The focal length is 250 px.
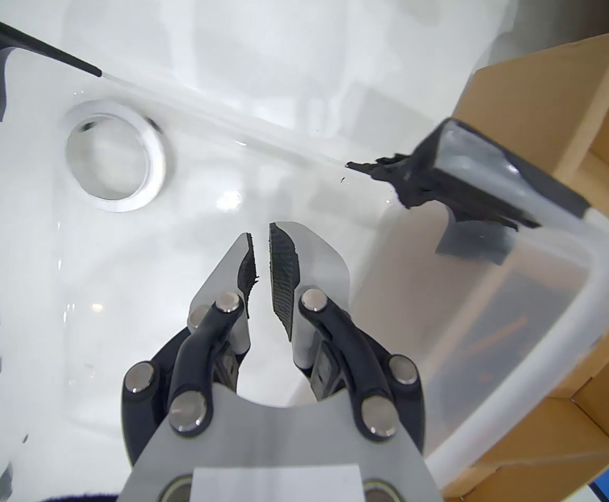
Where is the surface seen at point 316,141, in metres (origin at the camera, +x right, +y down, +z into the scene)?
(0.005, -0.055, 0.125)

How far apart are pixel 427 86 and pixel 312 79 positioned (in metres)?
0.057

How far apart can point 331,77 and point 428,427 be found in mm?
149

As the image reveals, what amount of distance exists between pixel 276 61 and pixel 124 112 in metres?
0.074

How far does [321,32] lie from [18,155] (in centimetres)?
15.8

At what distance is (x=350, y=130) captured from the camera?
0.412 ft

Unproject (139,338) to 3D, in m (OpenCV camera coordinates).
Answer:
(-0.111, 0.059, 0.161)

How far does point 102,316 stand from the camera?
15.1 cm

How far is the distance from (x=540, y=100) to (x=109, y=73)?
0.565 feet

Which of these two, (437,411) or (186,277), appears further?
(186,277)

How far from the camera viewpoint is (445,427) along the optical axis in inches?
3.36

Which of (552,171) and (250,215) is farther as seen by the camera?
(250,215)

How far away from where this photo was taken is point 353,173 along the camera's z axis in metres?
0.135

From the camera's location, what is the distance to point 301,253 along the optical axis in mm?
94

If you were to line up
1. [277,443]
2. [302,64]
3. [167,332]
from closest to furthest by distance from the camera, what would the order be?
[277,443]
[302,64]
[167,332]

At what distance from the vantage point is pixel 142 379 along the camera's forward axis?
64 mm

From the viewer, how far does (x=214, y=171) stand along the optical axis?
125mm

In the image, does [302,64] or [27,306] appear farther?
[27,306]

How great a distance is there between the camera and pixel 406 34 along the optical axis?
110 millimetres

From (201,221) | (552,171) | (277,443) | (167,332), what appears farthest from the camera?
(167,332)

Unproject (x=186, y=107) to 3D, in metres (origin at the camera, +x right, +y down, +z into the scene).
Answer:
(-0.056, -0.067, 0.111)

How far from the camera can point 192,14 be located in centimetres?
9.6
